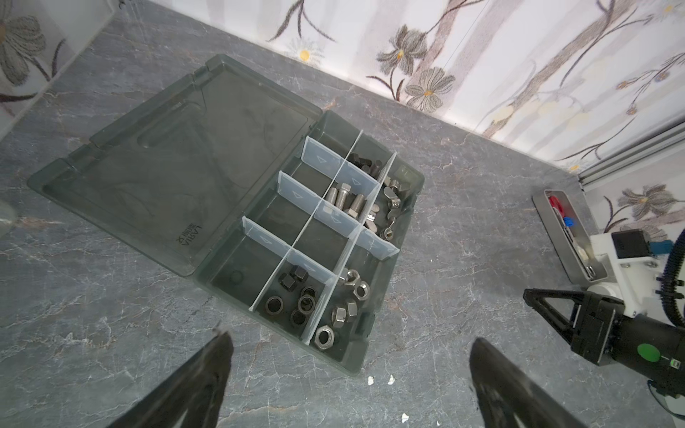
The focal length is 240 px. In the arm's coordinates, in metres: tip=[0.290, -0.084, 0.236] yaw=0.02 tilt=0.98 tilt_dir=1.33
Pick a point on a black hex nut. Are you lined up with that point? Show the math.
Black hex nut: at (286, 280)
Going straight down, the gripper lands at: (278, 344)
Offset right in the image ≈ -0.001 m
Offset up in the image ≈ 0.066 m
Image right, in the arm's axes = (cos(yaw), sin(yaw)) = (cos(0.02), sin(0.02)) = (1.000, 0.020)
Image up, in the arm's axes = (-sin(yaw), cos(yaw)) = (-0.020, 1.000)
Move = offset right × image right + offset up × image up = -0.001 × (1.000, 0.020) + 0.066 × (-0.020, 1.000) = (-0.002, 0.066) m
Target = tip + move = (0.290, -0.084) + (-0.002, 0.066) = (0.288, -0.018) m
Length of the move = √((-0.002)² + 0.066²) = 0.066 m
Lined up (within 0.02 m)? 0.066 ≥ 0.02, so no
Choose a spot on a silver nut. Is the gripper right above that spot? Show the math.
Silver nut: at (324, 336)
Going straight down, the gripper lands at: (278, 344)
Offset right in the image ≈ 0.054 m
Offset up in the image ≈ 0.008 m
Image right, in the arm's axes = (cos(yaw), sin(yaw)) = (cos(0.02), sin(0.02)) = (1.000, 0.020)
Image up, in the arm's axes = (-sin(yaw), cos(yaw)) = (-0.020, 1.000)
Move = offset right × image right + offset up × image up = 0.054 × (1.000, 0.020) + 0.008 × (-0.020, 1.000) = (0.054, 0.009) m
Target = tip + move = (0.290, -0.084) + (0.054, 0.009) = (0.344, -0.075) m
Length of the move = √(0.054² + 0.009²) = 0.055 m
Lined up (within 0.02 m)? 0.055 ≥ 0.02, so no
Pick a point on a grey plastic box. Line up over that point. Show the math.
Grey plastic box: at (205, 177)
Going straight down, the gripper lands at: (278, 344)
Offset right in the image ≈ -0.120 m
Offset up in the image ≈ 0.191 m
Image right, in the arm's axes = (cos(yaw), sin(yaw)) = (cos(0.02), sin(0.02)) = (1.000, 0.020)
Image up, in the arm's axes = (-sin(yaw), cos(yaw)) = (-0.020, 1.000)
Move = offset right × image right + offset up × image up = -0.120 × (1.000, 0.020) + 0.191 × (-0.020, 1.000) = (-0.124, 0.189) m
Target = tip + move = (0.290, -0.084) + (-0.124, 0.189) = (0.166, 0.105) m
Length of the move = √((-0.124)² + 0.189²) = 0.226 m
Lined up before moving (within 0.02 m)? 0.226 ≥ 0.02, so no
